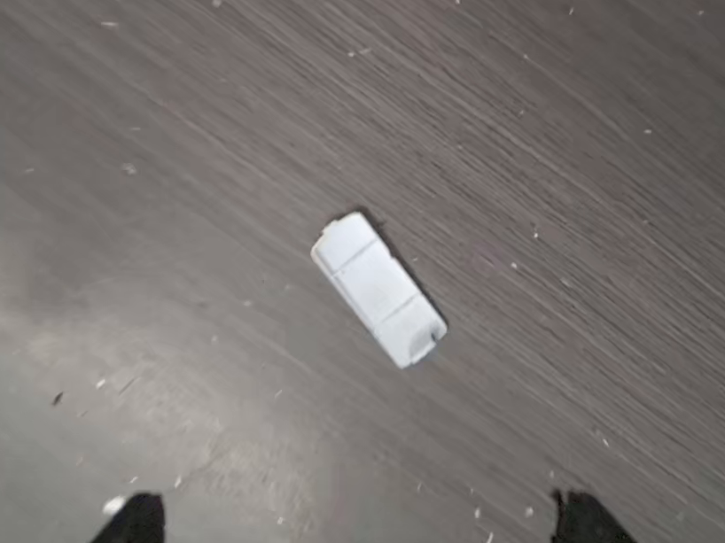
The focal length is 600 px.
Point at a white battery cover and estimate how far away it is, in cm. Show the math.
Location: (377, 289)
Edges: (329, 223), (430, 351)
Span in the image = √((430 − 329)² + (351 − 223)²) = 163 px
Physical span ≈ 6.4 cm
Depth = focal length × physical span ÷ span in the image = 600 × 6.4 ÷ 163 = 23.6 cm
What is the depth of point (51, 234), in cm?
24.1
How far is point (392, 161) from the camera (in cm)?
23.7
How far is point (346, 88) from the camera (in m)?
0.235
